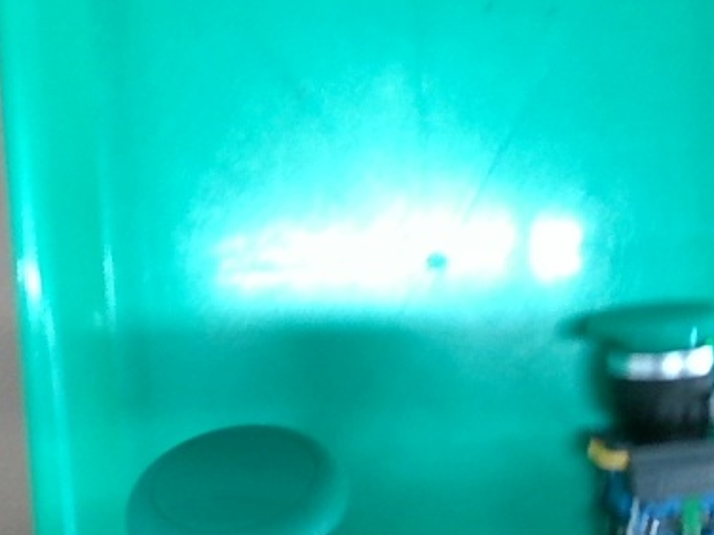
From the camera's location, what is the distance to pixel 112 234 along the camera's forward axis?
0.238 m

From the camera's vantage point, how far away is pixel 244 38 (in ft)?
0.792

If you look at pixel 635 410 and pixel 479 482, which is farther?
pixel 479 482

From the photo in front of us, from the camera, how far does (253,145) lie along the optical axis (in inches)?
9.43

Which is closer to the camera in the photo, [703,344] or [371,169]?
[703,344]

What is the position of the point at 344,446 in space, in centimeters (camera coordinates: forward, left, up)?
(23.5, 0.4, -5.8)

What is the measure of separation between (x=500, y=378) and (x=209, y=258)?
0.101 meters

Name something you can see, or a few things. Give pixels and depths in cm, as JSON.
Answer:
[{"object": "green tray", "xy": [63, 243], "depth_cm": 22.3}, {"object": "green button", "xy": [238, 518], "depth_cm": 12.2}]

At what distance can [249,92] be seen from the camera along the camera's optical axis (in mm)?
240

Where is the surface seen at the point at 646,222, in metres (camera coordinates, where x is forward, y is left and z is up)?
(0.238, -0.092, 0.014)

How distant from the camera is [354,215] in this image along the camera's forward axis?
238 millimetres

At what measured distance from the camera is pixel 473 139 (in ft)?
0.786

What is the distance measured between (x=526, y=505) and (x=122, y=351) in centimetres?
14.1

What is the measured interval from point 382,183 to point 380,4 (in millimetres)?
57

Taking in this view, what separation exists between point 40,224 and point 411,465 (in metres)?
0.137

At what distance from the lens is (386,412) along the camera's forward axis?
0.772 ft

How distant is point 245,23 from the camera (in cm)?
24.2

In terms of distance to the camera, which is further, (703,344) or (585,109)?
(585,109)
